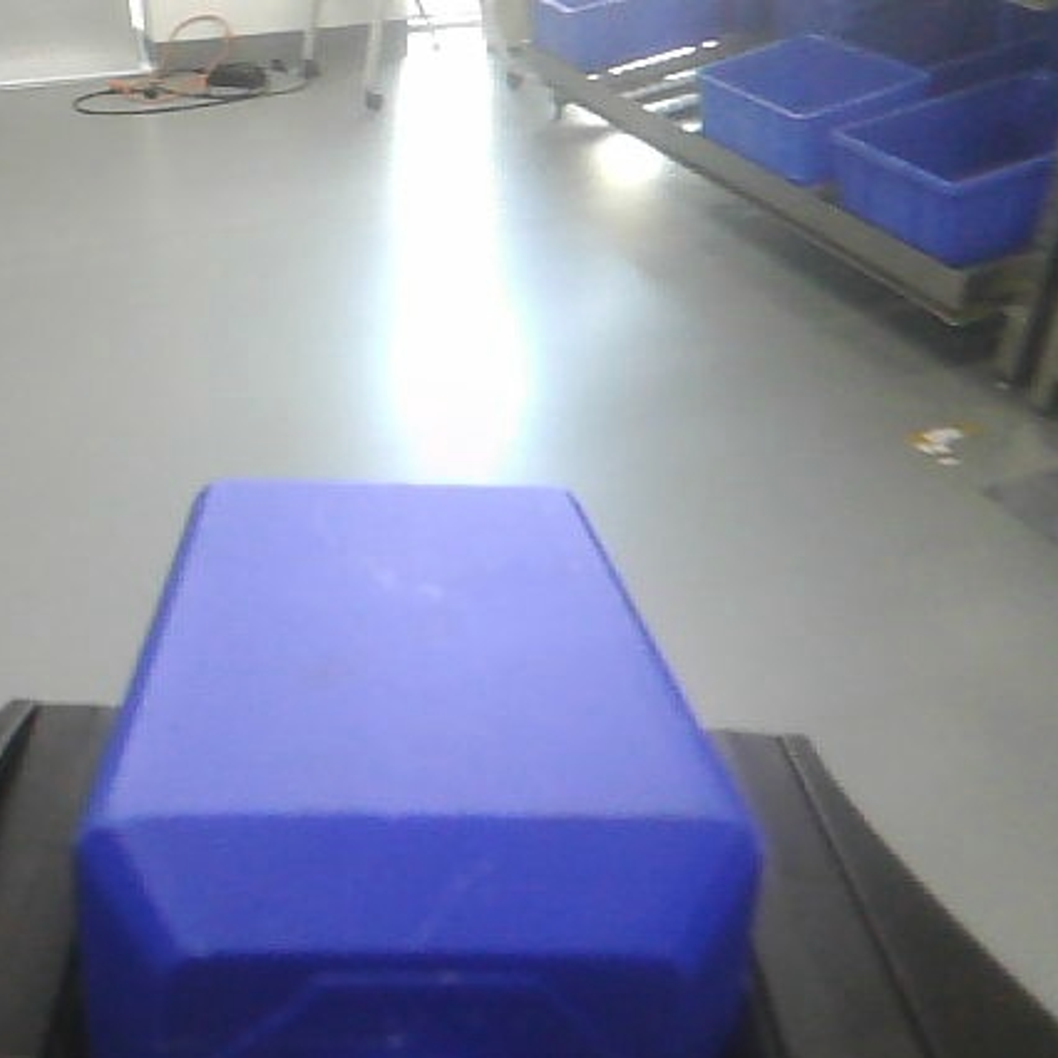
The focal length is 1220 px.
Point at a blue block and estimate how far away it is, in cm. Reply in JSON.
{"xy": [420, 855], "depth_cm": 7.9}
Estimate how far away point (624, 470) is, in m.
2.007
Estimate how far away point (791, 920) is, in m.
0.086
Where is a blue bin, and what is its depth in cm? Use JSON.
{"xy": [940, 199], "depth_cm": 209.5}
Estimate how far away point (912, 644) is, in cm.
163.5
